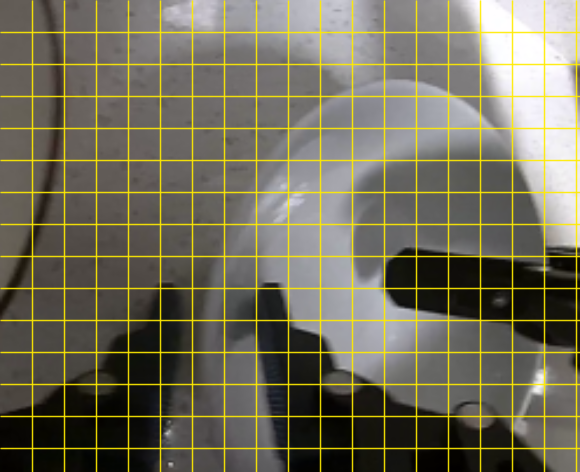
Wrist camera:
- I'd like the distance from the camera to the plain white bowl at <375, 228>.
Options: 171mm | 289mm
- 171mm
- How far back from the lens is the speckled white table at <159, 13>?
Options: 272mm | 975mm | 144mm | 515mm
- 144mm
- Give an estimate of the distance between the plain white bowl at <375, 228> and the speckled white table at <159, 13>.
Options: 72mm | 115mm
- 115mm
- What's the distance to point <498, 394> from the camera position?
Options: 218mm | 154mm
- 154mm
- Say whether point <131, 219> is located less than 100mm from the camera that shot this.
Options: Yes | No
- No
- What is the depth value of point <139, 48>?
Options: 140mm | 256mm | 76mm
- 140mm
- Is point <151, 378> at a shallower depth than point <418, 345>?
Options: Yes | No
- Yes
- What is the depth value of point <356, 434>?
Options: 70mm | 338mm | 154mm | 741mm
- 70mm
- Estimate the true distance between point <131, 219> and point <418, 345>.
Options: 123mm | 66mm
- 123mm
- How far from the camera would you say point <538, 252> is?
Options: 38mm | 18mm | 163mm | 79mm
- 163mm
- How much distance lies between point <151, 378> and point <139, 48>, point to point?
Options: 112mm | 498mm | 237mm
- 112mm
